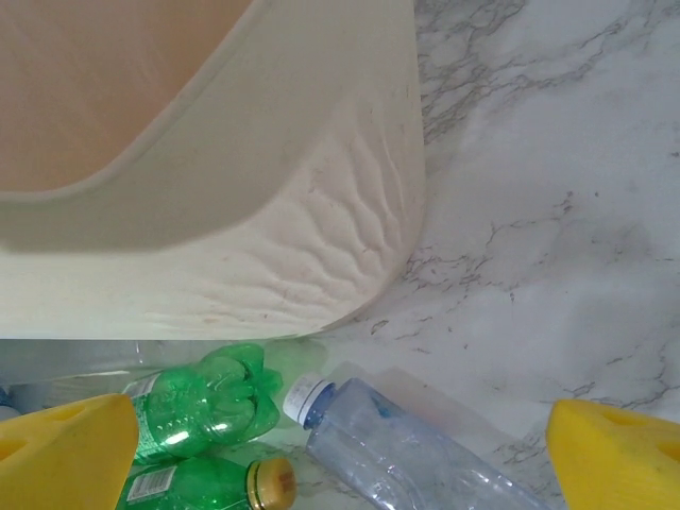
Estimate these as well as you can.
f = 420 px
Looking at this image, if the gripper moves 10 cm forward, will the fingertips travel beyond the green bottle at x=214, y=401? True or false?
False.

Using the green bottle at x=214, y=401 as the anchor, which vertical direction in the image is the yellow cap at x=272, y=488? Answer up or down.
Down.

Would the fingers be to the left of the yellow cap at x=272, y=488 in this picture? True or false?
False.

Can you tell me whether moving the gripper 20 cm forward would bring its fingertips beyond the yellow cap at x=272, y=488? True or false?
True.

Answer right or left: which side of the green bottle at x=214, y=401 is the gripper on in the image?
Right.

